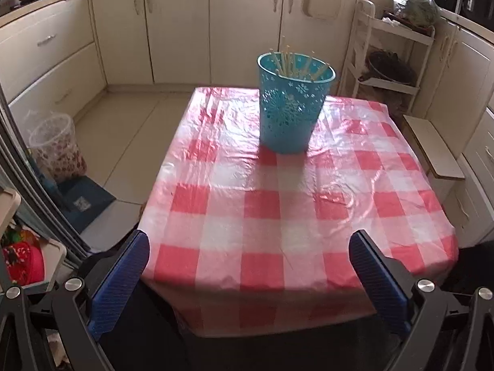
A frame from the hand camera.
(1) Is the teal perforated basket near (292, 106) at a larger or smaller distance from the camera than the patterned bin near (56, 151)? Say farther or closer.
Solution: closer
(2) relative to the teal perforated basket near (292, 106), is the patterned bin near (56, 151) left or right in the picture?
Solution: left
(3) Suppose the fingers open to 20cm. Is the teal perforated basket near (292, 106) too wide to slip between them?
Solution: No.
